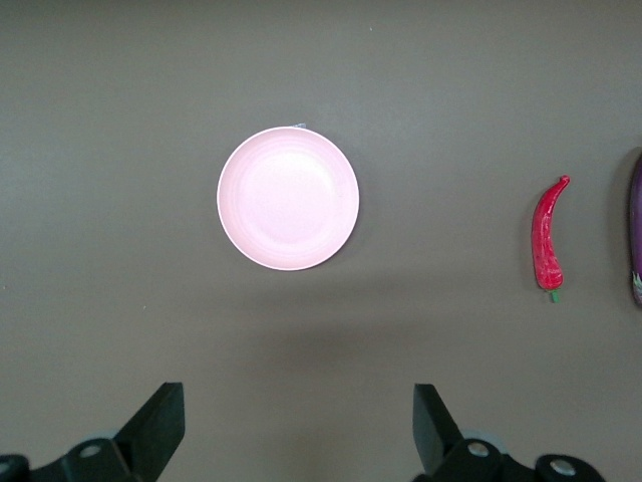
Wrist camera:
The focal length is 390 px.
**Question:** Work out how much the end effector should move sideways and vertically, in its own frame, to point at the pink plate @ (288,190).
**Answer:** You'd move 4 cm left and 11 cm up.

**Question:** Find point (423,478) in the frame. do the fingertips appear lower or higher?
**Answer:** The fingertips are higher in the frame.

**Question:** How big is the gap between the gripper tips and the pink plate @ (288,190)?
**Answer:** I'd put it at 42 cm.

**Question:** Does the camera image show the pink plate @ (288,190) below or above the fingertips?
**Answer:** In the camera image, the pink plate @ (288,190) is above the fingertips.

